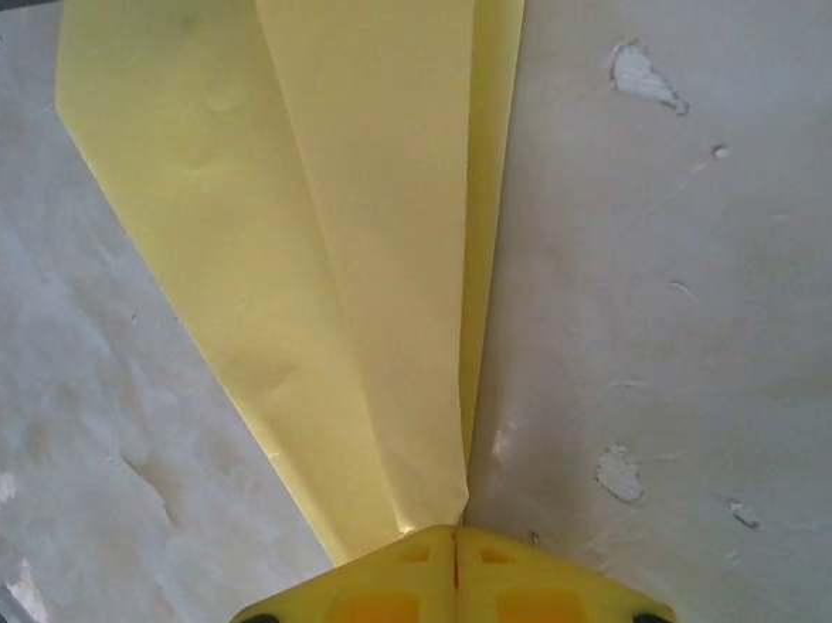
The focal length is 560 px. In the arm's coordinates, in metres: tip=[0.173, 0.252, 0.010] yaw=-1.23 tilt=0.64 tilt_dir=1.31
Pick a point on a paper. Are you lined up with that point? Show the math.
Paper: pixel (364, 211)
Spot straight below the gripper: (461, 549)
Offset right in the picture ≈ -0.016 m
Offset up in the picture ≈ 0.058 m
Picture right, in the arm's axes = (cos(yaw), sin(yaw)) = (cos(-1.23), sin(-1.23)) = (0.334, -0.942)
Picture up, in the arm's axes = (-sin(yaw), cos(yaw)) = (0.942, 0.334)
Move = offset right * picture right + offset up * picture up = -0.016 * (0.334, -0.942) + 0.058 * (0.942, 0.334) = (0.049, 0.034) m
Target = tip + move = (0.173, 0.252) + (0.049, 0.034) = (0.222, 0.286) m
Length of the move = sqrt(0.049^2 + 0.034^2) = 0.060 m
Lined up (within 0.02 m)? 0.060 >= 0.02, so no
